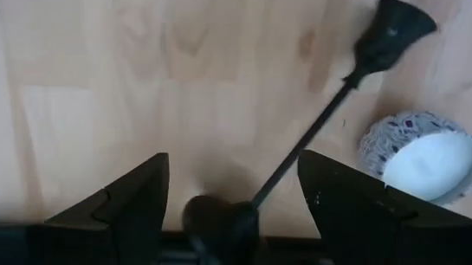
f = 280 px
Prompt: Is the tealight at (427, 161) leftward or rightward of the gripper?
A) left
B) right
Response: B)

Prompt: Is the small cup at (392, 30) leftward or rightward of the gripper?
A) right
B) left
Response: A)

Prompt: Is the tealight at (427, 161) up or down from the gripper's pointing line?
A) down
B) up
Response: A)

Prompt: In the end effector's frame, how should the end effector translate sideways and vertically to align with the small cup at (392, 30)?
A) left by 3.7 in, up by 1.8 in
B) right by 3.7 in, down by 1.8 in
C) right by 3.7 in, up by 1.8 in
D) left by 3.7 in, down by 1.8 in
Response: C)

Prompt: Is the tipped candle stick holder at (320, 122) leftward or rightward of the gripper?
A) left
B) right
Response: B)

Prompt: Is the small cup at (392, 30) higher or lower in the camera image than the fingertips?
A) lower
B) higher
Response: B)

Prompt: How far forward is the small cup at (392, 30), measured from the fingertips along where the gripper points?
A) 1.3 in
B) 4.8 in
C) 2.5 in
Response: C)

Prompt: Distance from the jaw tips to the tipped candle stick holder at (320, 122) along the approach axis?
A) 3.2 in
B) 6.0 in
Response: A)

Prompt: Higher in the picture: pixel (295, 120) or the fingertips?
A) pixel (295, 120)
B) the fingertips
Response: A)

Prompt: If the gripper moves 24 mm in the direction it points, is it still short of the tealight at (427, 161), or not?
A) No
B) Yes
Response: B)

